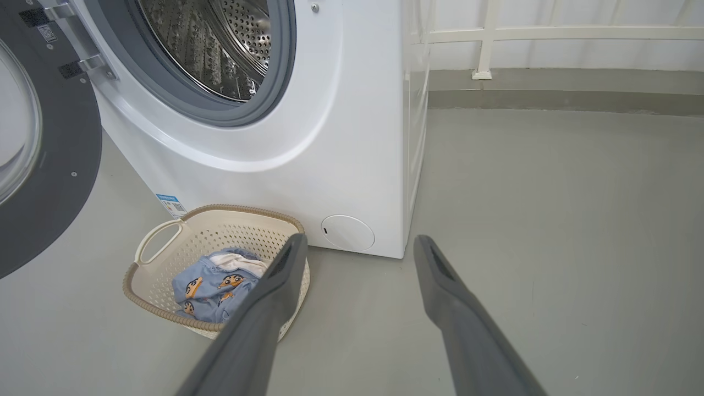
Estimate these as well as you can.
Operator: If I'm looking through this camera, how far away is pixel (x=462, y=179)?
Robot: 66.7 centimeters
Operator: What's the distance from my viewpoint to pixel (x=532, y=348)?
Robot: 38.0 centimeters
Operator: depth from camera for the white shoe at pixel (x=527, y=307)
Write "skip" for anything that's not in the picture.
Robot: skip
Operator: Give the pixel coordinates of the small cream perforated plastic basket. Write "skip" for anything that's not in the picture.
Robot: (x=219, y=236)
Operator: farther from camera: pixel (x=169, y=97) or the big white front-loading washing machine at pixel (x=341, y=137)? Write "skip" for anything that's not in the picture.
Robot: pixel (x=169, y=97)
